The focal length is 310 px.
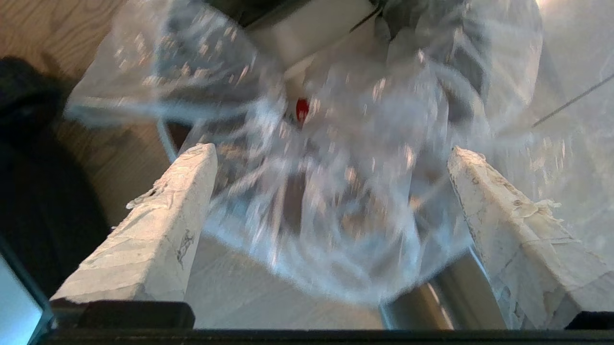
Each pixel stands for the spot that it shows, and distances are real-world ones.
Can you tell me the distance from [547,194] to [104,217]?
78.4cm

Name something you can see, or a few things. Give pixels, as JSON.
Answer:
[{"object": "bag", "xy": [336, 206]}]

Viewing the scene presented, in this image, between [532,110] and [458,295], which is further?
[532,110]

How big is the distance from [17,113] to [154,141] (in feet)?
0.528

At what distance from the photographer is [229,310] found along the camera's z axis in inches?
25.05

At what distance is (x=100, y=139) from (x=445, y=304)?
551 millimetres

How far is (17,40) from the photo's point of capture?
0.424 metres

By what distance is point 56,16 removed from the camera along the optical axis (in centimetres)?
41.0

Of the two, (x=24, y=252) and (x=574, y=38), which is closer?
(x=24, y=252)

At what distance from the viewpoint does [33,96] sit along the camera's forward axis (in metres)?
0.391

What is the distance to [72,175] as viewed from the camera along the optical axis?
18.41 inches

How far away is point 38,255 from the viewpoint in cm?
33.5

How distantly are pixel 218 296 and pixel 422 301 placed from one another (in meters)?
0.410

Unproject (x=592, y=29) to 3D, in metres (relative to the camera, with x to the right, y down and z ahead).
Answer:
(0.413, -0.211, 0.442)

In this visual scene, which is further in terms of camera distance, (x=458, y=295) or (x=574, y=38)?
(x=574, y=38)

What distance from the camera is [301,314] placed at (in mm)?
675

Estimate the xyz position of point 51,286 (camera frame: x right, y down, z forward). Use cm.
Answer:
(-29.8, 13.0, 35.7)

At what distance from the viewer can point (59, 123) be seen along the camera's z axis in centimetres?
48.1
